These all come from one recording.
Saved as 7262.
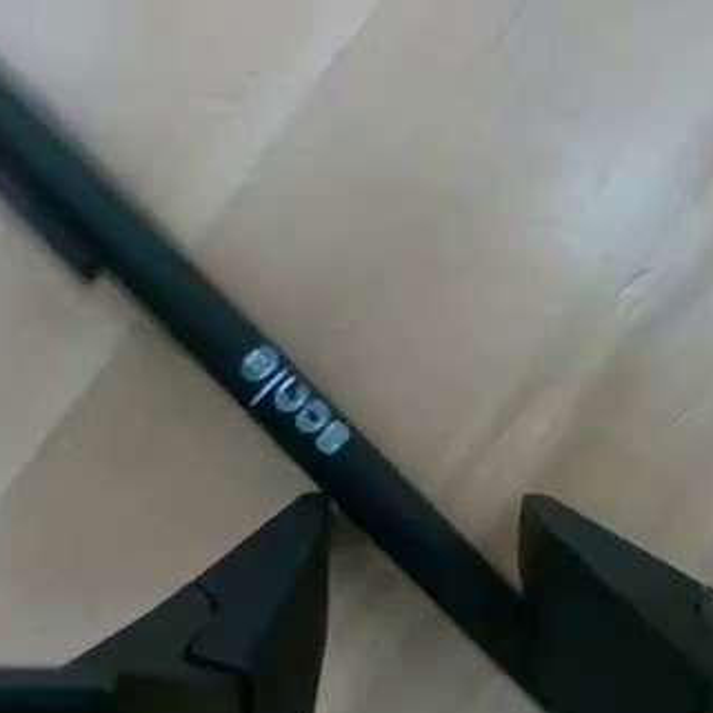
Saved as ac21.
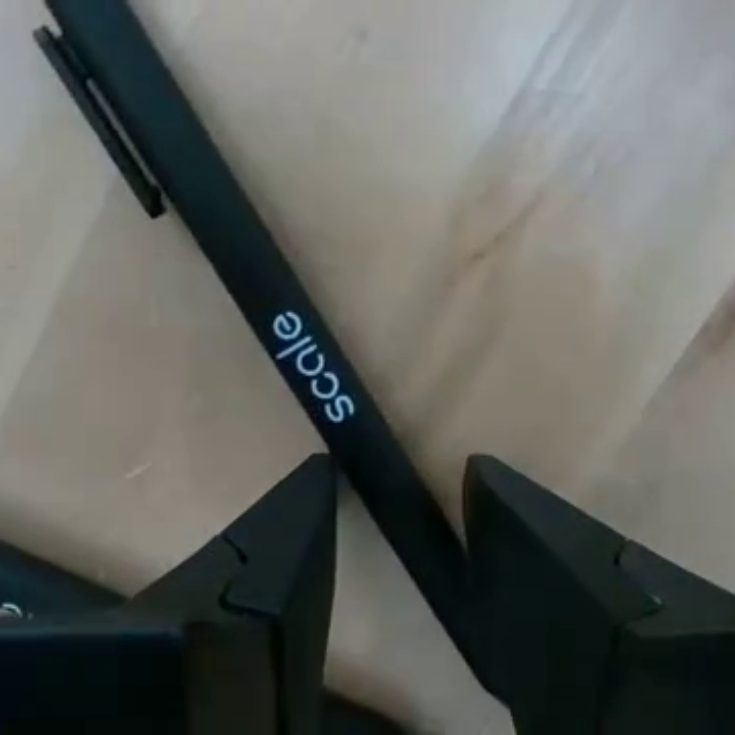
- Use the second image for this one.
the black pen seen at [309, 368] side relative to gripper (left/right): Left
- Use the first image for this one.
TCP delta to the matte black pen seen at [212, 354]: Left: 3.2 cm, then up: 2.8 cm, then back: 0.1 cm
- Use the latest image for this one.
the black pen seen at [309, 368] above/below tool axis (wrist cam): Up: 2.3 cm
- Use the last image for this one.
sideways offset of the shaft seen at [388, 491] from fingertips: Left: 0.4 cm
